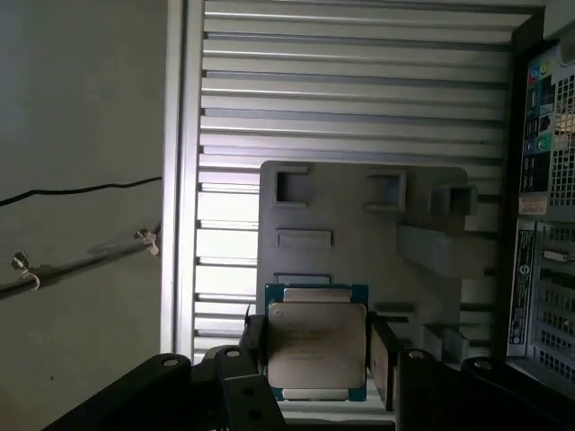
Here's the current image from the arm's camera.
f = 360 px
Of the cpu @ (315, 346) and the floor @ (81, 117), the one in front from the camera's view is the cpu.
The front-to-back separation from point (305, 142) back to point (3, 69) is 0.822 metres.
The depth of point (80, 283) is 1.222 metres.
